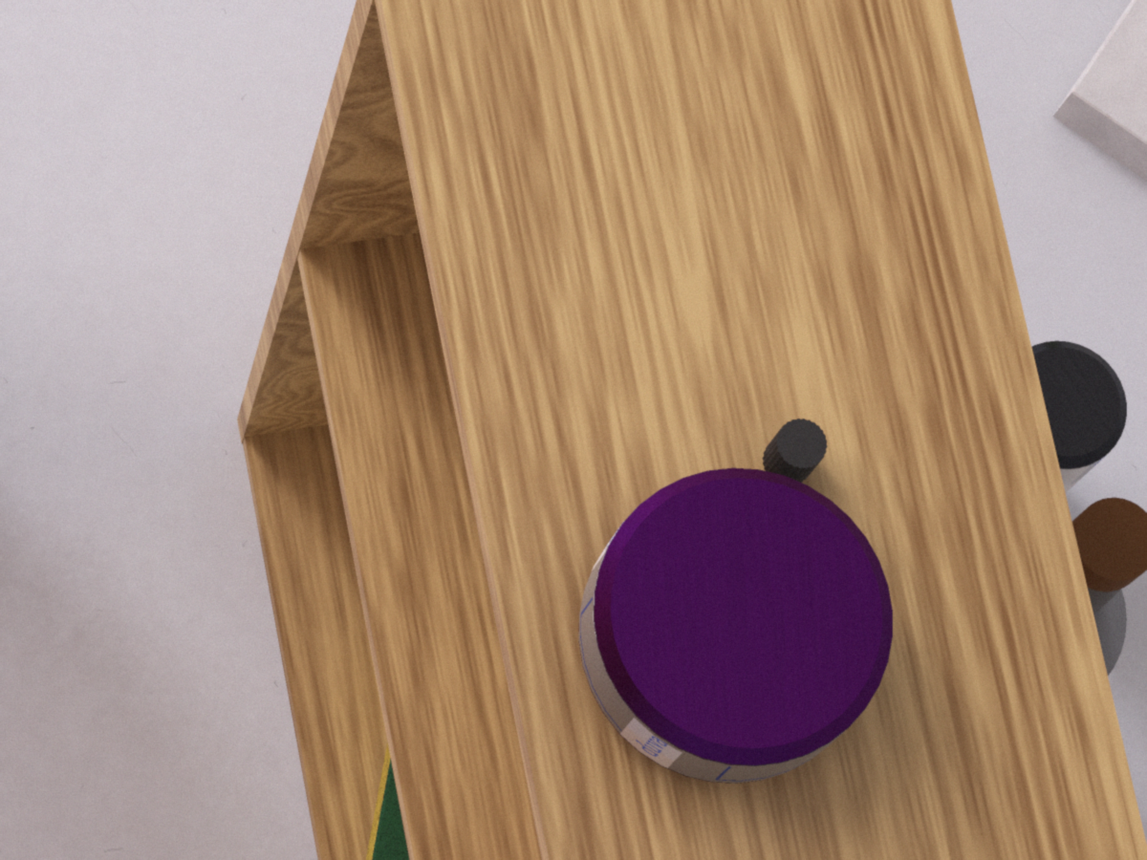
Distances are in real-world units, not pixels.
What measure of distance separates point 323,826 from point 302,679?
2.40 inches

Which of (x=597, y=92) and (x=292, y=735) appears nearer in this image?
(x=597, y=92)

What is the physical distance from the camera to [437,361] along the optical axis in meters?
1.411

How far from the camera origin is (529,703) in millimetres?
1125

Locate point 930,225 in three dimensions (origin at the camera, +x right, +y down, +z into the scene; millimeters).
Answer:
(106, -61, 1183)

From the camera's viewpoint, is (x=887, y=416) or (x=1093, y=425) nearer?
(x=887, y=416)

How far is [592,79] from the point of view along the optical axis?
117.8cm

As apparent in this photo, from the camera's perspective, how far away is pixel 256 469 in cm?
164.9

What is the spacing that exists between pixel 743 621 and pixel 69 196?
0.649 metres

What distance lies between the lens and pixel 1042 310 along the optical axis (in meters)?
1.736

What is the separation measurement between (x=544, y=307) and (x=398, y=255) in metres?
0.269

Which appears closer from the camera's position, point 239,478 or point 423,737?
point 423,737

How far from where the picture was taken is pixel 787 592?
3.637 feet

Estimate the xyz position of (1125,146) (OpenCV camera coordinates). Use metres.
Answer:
(0.242, -0.124, 1.744)

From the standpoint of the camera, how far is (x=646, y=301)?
116.2 centimetres

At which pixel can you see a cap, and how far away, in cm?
(795, 449), 113.6 cm

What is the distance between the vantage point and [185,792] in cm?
162.0

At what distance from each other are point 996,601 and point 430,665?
28.6cm
